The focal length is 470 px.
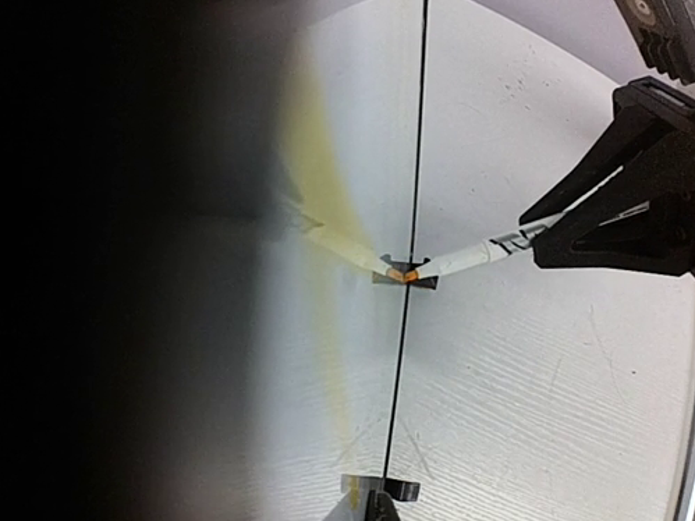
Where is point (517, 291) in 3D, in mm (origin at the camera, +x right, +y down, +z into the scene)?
(137, 25, 365)

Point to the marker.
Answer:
(479, 254)

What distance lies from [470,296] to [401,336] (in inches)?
2.60

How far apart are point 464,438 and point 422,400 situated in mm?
41

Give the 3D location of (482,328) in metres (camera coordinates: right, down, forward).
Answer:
(0.102, 0.051, 0.346)

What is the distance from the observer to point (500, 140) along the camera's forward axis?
17.08 inches

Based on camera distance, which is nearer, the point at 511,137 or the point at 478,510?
the point at 478,510

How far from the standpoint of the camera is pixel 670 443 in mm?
331

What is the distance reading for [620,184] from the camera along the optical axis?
0.161 meters

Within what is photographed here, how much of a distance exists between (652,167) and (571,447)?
0.248 meters

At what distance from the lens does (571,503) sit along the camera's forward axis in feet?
0.975

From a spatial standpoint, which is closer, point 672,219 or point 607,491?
point 672,219

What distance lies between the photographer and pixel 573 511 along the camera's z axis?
295mm

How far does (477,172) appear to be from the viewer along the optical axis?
16.11 inches

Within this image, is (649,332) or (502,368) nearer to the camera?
(502,368)

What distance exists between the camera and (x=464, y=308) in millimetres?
350

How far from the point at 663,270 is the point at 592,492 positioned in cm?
22.0

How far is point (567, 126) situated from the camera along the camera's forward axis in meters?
0.466
